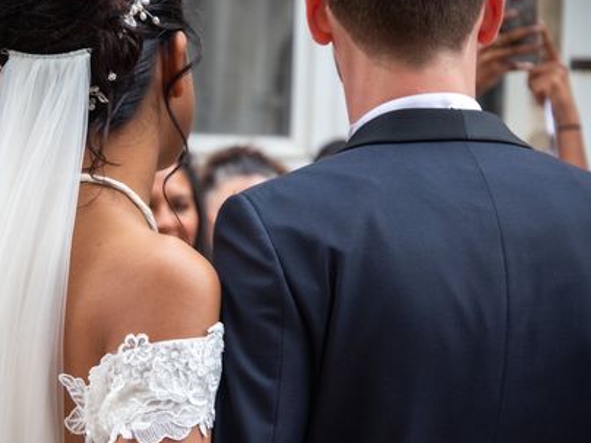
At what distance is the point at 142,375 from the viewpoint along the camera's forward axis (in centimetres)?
184

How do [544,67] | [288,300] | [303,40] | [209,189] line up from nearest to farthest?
[288,300]
[544,67]
[209,189]
[303,40]

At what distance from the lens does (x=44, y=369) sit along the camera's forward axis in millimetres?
1991

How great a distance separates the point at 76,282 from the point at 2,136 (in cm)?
30

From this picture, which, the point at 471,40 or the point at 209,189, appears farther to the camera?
the point at 209,189

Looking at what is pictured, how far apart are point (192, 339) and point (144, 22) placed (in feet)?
1.70

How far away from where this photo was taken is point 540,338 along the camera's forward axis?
6.26ft

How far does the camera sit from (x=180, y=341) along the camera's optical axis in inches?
72.1

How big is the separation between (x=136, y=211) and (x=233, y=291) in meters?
0.24

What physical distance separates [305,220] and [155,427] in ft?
1.14

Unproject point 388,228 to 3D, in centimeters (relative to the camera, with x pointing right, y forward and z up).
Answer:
(13, 186, -1)

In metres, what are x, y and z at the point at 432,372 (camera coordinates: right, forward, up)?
(0.19, 1.86, -0.21)

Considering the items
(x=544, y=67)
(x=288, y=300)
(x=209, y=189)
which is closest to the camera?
(x=288, y=300)

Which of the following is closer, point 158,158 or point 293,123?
point 158,158

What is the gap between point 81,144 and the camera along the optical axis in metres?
2.04

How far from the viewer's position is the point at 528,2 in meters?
3.77

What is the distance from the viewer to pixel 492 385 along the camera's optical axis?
6.19 ft

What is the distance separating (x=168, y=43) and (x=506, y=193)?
0.58 m

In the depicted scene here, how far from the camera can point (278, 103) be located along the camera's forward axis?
6064mm

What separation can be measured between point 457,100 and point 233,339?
481mm

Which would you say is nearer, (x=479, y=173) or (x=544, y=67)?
(x=479, y=173)

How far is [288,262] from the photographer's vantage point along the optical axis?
1.83 meters

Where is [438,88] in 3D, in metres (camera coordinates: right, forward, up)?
(0.21, 1.97, 0.19)
